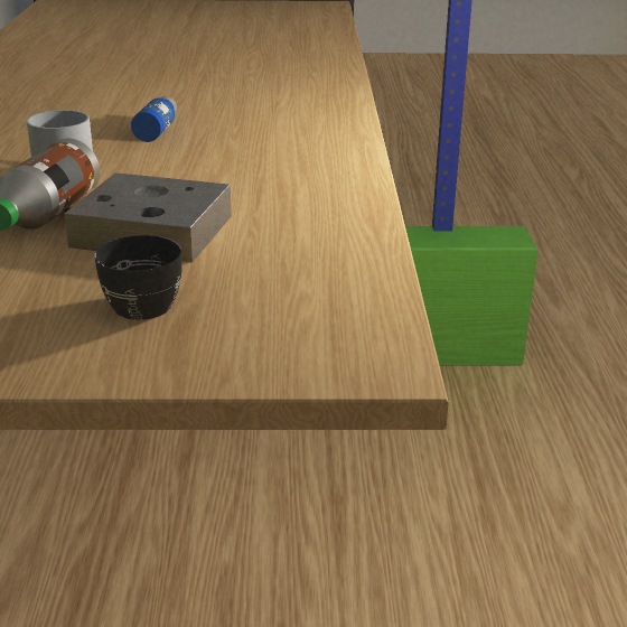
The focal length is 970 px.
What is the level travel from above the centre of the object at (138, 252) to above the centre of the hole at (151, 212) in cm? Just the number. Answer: 13.6
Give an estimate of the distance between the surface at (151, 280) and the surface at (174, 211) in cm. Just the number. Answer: 17.5
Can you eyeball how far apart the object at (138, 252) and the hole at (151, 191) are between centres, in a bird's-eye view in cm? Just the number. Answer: 19.6
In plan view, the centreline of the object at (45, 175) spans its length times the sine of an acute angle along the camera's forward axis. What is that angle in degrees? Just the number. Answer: 74
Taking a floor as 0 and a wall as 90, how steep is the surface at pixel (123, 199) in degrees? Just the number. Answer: 0
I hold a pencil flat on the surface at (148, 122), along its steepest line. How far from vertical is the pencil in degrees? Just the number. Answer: 0
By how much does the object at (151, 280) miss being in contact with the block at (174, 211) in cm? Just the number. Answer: 6.4
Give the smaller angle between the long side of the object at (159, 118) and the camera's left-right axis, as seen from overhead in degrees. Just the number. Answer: 81
